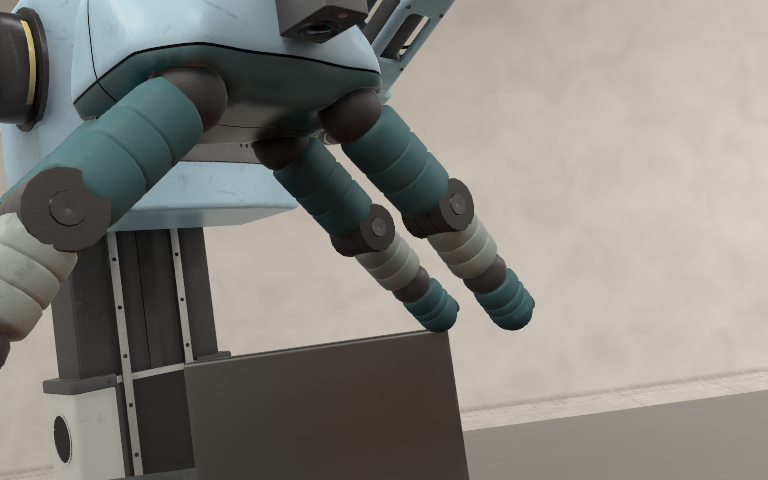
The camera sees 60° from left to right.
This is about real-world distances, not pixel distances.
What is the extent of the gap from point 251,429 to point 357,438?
0.047m

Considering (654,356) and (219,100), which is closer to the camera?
(219,100)

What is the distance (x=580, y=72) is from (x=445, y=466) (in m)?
4.898

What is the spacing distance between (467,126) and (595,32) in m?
1.144

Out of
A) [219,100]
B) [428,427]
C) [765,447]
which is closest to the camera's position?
[219,100]

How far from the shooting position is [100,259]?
83.0 cm

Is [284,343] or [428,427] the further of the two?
[284,343]

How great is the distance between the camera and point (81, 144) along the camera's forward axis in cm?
14.1

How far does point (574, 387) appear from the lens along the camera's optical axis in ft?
15.355

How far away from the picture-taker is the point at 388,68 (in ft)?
2.834

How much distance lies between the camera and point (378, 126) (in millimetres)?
200

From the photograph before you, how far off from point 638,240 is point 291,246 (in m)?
2.452

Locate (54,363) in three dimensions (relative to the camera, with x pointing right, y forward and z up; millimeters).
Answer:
(-2347, 4787, -880)

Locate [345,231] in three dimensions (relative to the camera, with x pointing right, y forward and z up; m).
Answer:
(-0.014, 0.240, 0.003)

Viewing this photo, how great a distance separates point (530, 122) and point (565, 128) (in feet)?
0.825

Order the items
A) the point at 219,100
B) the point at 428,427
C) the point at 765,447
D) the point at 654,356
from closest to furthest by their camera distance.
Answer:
the point at 219,100 → the point at 428,427 → the point at 765,447 → the point at 654,356

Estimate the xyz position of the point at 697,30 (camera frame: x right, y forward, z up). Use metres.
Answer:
(2.243, 4.808, 1.499)

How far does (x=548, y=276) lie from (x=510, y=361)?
0.654 m

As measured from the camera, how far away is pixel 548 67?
482.0 cm

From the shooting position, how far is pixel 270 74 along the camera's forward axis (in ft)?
0.568

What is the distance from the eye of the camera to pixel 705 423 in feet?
1.457

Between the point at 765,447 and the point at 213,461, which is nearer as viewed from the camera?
the point at 213,461

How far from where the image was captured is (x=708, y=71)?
4.788 metres
